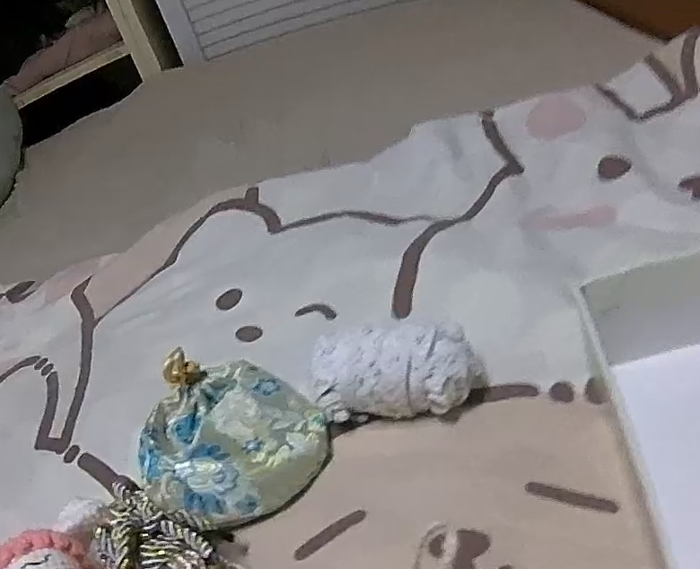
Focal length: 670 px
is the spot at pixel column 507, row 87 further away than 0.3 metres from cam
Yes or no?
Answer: yes
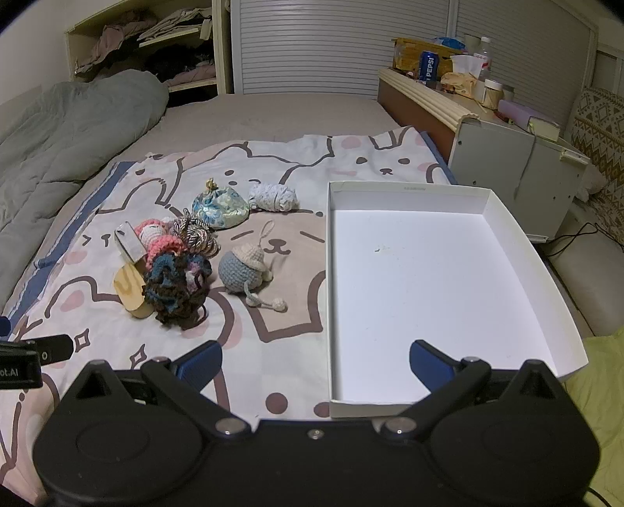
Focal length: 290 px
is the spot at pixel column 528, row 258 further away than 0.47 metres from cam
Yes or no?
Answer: no
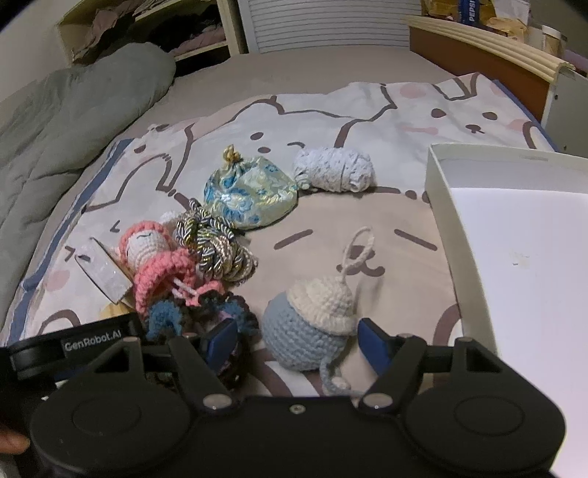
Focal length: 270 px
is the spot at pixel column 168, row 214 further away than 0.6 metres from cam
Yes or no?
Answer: no
